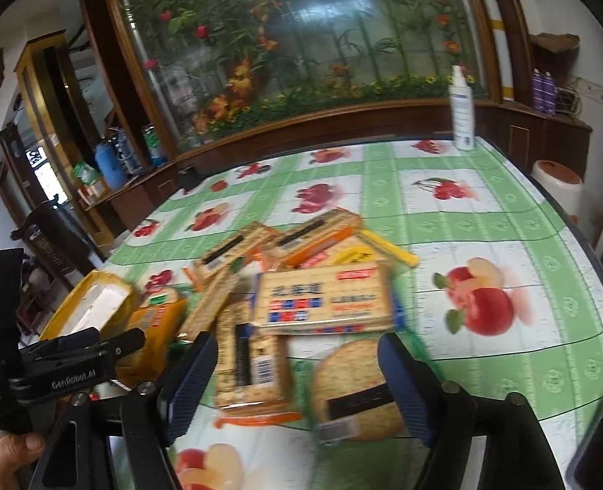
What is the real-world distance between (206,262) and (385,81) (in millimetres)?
1183

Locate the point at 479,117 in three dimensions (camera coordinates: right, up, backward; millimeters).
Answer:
(839, 625, -908)

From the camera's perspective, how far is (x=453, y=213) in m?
0.28

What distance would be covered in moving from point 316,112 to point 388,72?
418 millimetres

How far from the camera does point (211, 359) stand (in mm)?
98

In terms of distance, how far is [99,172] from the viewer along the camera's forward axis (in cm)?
156.0

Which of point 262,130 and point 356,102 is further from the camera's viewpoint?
point 262,130

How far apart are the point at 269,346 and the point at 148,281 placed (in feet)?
0.89

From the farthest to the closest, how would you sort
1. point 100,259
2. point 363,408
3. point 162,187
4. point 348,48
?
point 162,187, point 100,259, point 348,48, point 363,408

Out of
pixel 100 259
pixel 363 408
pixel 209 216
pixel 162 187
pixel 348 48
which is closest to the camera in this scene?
pixel 363 408

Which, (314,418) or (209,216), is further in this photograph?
(209,216)

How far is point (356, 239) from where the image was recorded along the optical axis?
26.4 cm

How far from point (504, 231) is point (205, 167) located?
1.46 m

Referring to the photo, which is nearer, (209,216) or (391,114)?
(209,216)

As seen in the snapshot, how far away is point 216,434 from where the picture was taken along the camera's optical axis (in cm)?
15.3

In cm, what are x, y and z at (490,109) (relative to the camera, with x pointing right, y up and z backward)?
(88.6, 66.0, -85.8)

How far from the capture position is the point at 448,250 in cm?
23.9

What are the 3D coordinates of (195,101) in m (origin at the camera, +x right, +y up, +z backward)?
(-0.576, 0.812, -1.200)

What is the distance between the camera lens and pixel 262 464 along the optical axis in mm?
129

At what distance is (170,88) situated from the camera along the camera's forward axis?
1.16 m

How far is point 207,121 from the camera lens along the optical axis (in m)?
1.25

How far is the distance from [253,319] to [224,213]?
0.31 meters

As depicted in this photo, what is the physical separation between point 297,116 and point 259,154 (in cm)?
28.0
